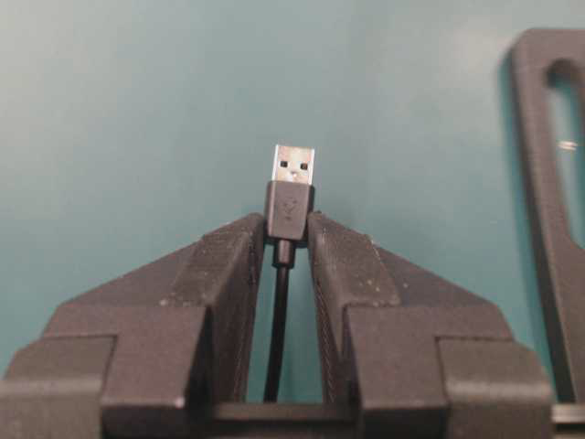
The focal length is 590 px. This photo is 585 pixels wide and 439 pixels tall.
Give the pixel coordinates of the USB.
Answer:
(292,187)

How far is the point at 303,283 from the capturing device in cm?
20.3

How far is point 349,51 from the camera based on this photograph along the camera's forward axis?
0.805 feet

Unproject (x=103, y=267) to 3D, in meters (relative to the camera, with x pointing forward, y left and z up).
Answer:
(0.195, 0.061, -0.013)

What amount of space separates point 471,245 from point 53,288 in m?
0.143

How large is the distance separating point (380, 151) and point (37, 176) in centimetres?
12.5

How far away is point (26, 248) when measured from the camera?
0.194 m

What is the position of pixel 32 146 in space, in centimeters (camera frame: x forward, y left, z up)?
(21.1, 9.1, 2.9)

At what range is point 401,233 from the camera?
215 millimetres

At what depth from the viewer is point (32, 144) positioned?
0.694 feet

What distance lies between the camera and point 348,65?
24.3 cm

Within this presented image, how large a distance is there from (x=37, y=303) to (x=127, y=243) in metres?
0.034

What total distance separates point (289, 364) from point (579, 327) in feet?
0.304

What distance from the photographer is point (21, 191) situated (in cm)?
20.3

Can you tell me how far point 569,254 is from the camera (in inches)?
7.79
